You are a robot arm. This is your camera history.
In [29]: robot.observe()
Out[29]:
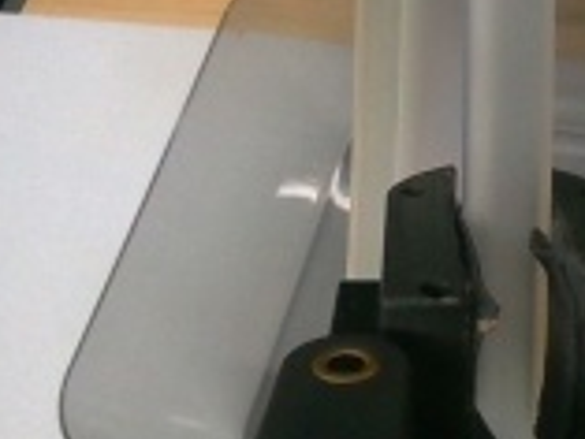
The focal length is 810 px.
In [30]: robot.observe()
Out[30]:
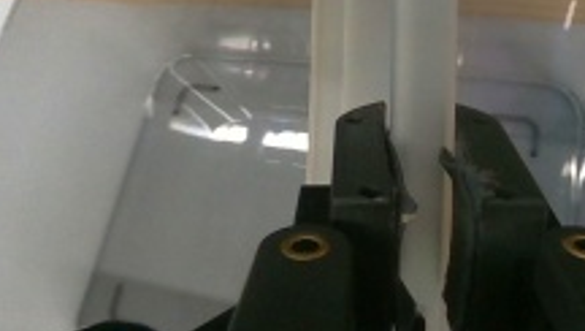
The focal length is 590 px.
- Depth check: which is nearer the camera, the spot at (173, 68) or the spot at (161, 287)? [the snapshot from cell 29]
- the spot at (161, 287)
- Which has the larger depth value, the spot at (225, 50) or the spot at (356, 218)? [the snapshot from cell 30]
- The spot at (225, 50).
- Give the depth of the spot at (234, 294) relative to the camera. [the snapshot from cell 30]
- The spot at (234, 294) sits about 0.283 m away.
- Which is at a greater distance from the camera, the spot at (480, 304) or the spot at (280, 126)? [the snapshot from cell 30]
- The more distant is the spot at (280, 126).
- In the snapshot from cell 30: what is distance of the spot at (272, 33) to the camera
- I'd estimate 0.320 m.
